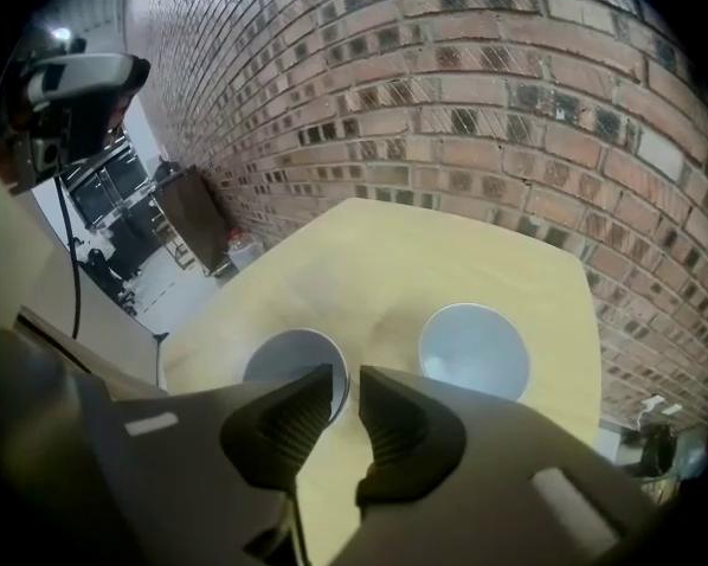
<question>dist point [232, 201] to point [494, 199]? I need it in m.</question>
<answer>Looks like 1.594 meters.</answer>
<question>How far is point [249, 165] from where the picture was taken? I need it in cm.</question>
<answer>I'd say 70.7 centimeters.</answer>
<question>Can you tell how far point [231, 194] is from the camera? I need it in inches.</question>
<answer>The camera is 42.8 inches from point [231, 194].</answer>
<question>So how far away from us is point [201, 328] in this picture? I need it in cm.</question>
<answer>About 25.4 centimeters.</answer>
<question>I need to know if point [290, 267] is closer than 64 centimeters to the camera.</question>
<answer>yes</answer>
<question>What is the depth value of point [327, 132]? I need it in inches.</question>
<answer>About 15.6 inches.</answer>
